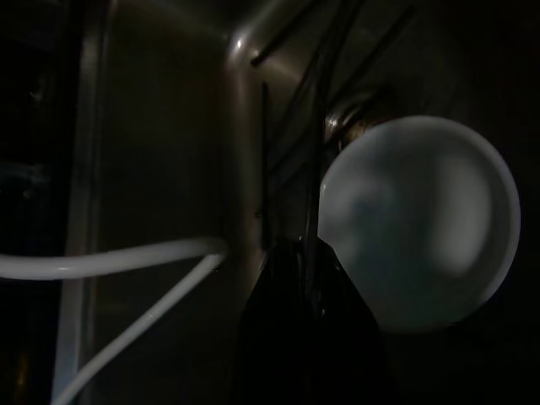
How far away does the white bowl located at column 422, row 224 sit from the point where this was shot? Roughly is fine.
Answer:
Around 9 inches
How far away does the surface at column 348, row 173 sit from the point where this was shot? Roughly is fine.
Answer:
Around 10 inches
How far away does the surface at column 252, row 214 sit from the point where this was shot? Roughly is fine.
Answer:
Around 17 inches
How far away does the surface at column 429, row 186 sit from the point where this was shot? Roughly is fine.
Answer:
Around 9 inches
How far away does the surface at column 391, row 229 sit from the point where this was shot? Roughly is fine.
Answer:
Around 9 inches
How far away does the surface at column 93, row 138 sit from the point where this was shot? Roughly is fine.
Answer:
Around 14 inches
